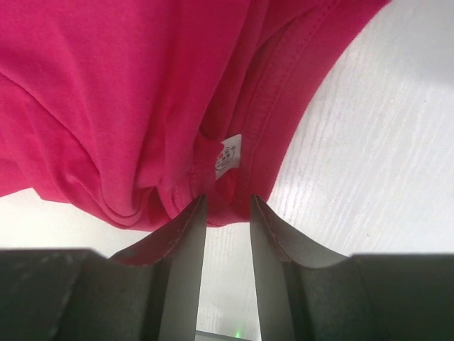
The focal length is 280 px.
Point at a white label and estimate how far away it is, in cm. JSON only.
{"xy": [227, 156], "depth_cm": 15.4}
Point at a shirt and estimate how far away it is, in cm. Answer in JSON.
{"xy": [128, 106], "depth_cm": 12.3}
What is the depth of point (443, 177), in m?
0.158
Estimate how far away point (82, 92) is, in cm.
12.7
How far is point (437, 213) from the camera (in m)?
0.176
